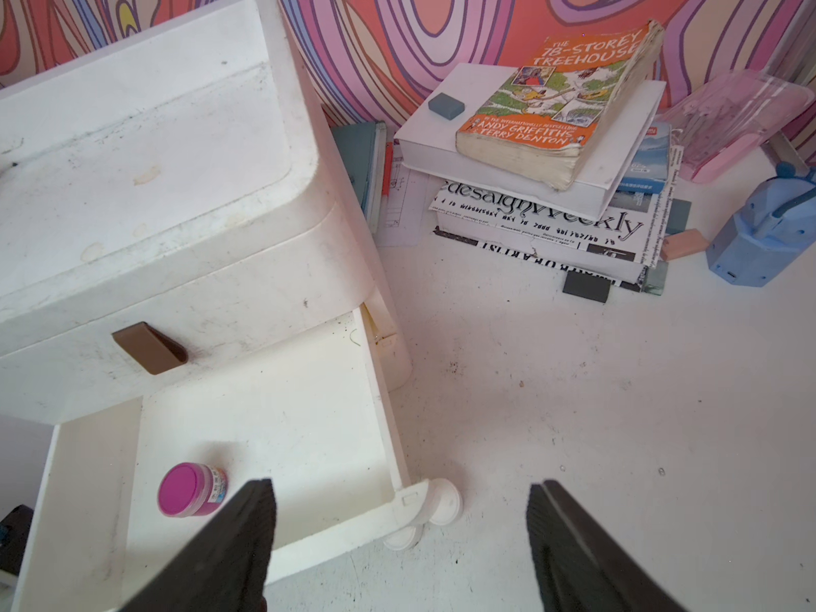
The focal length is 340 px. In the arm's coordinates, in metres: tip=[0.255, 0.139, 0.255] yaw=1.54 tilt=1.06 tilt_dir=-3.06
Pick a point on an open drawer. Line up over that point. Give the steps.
Open drawer: at (384, 402)
Going straight down, the gripper lands at: (465, 535)
Offset right in the image: about -0.041 m
Offset up in the image: about 0.067 m
Image right, in the arm's axes = (cos(yaw), sin(yaw)) = (cos(1.54), sin(1.54)) = (0.031, 1.000)
Image up, in the arm's axes = (-sin(yaw), cos(yaw)) = (-1.000, 0.031)
Move = offset right * image right + offset up * image up = -0.041 * (0.031, 1.000) + 0.067 * (-1.000, 0.031) = (-0.068, -0.039) m
New position = tip + move = (0.255, 0.139) + (-0.068, -0.039) = (0.187, 0.100) m
Distance to move = sqrt((-0.068)^2 + (-0.039)^2) = 0.078 m
Already lined up (within 0.02 m)? 0.078 >= 0.02, so no
